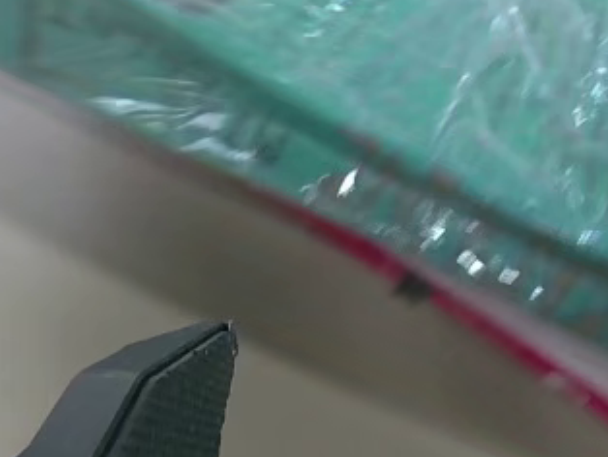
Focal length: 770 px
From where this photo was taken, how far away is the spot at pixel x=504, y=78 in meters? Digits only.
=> 0.196
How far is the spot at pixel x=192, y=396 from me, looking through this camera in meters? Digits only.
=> 0.088
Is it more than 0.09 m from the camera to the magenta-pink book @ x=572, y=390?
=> Yes
